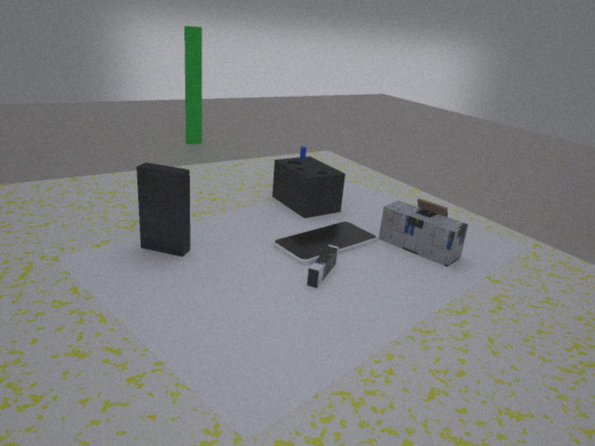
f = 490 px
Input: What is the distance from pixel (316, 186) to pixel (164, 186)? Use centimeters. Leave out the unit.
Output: 27.9
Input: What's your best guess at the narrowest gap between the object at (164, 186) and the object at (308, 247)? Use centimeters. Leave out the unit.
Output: 12.2
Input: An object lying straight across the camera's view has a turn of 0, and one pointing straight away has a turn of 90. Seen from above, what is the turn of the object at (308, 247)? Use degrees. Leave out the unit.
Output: 39
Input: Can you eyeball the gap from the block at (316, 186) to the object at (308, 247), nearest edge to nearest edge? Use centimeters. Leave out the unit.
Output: 5.0
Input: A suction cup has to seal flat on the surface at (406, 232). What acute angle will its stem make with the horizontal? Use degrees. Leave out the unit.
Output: 0
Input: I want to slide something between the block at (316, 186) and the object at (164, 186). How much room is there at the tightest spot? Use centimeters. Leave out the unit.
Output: 22.4
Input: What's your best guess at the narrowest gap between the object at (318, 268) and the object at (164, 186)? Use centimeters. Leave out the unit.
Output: 18.1
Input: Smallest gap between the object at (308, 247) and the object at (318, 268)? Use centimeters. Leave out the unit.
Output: 0.5
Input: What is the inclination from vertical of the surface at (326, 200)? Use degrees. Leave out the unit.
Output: 0
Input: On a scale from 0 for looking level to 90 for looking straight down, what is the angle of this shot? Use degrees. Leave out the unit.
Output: 23
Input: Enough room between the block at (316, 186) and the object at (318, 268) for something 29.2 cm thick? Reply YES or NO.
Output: NO
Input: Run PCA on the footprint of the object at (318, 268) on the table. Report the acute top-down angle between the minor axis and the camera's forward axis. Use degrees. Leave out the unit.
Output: 67
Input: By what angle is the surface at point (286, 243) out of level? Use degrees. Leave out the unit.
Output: 0
